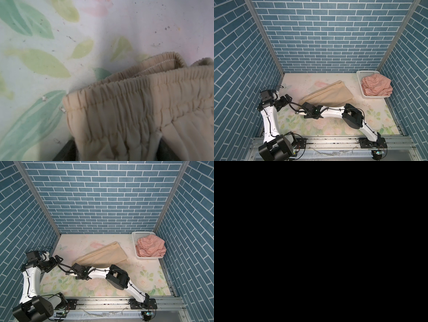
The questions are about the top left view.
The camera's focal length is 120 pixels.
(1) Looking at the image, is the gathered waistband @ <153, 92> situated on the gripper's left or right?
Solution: right
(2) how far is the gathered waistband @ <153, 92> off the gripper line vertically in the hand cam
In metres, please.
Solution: up: 0.026 m
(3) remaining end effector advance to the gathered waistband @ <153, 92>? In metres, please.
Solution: 0.025 m
